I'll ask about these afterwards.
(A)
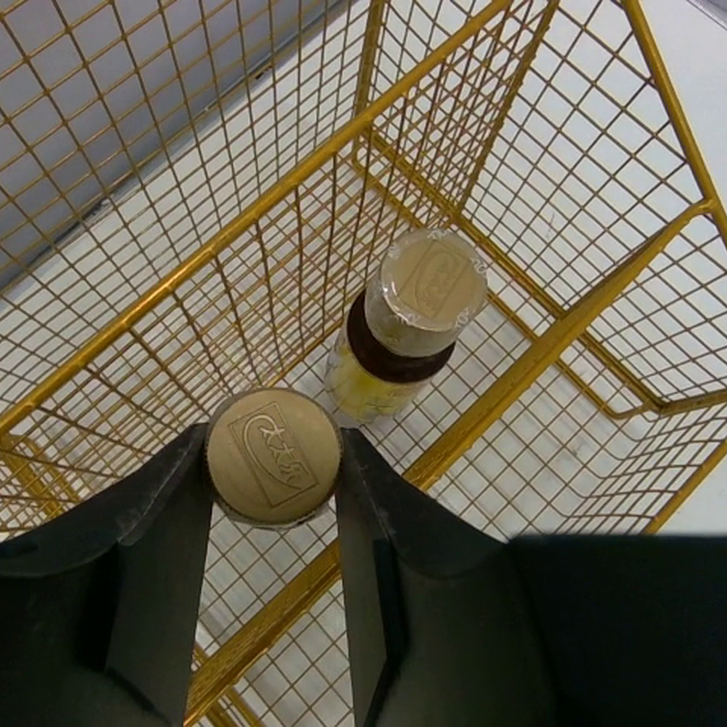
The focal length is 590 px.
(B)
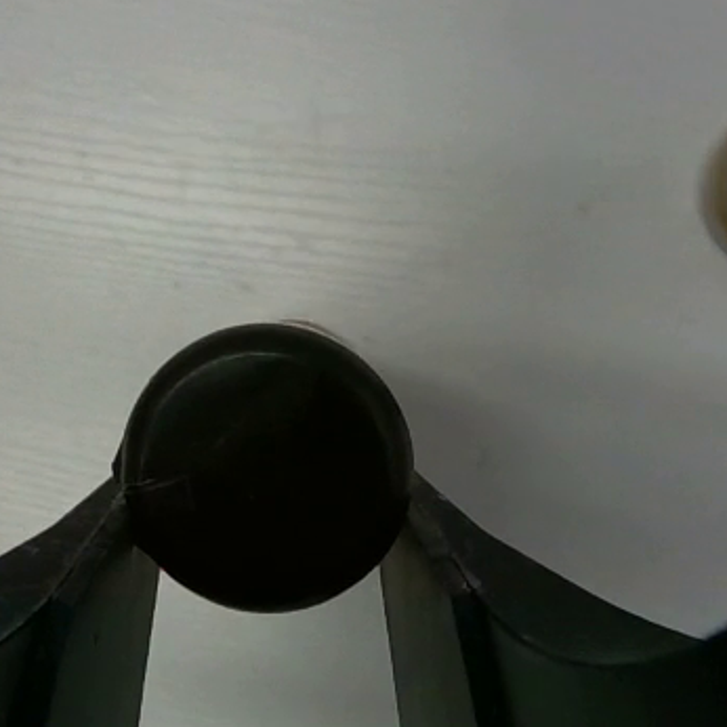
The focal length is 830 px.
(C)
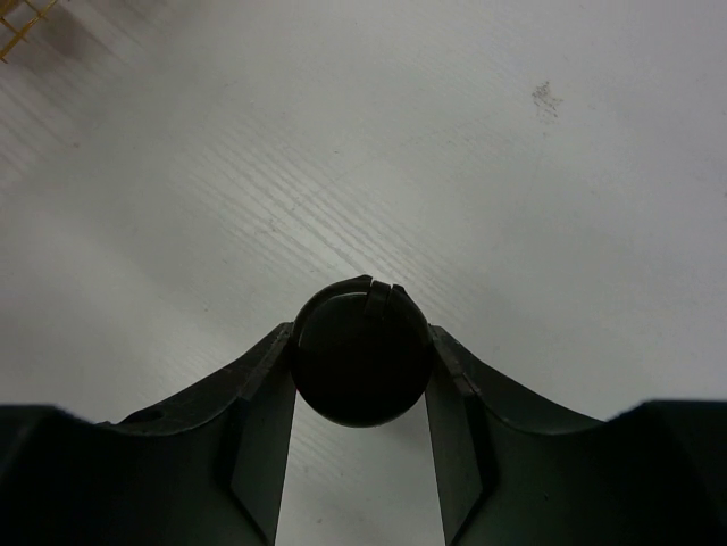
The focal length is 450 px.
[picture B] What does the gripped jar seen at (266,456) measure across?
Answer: 0.040 metres
